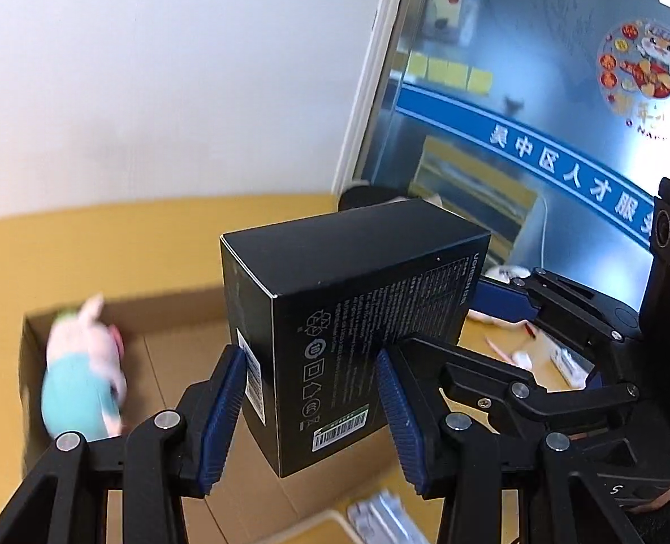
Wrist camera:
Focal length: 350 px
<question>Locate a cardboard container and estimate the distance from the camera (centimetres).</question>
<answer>159,311, 44 cm</answer>
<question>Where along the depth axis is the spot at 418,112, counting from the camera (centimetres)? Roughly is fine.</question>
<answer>99 cm</answer>
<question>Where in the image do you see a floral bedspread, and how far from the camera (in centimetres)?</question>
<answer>not visible</answer>
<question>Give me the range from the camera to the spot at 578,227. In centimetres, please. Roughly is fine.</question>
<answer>69 cm</answer>
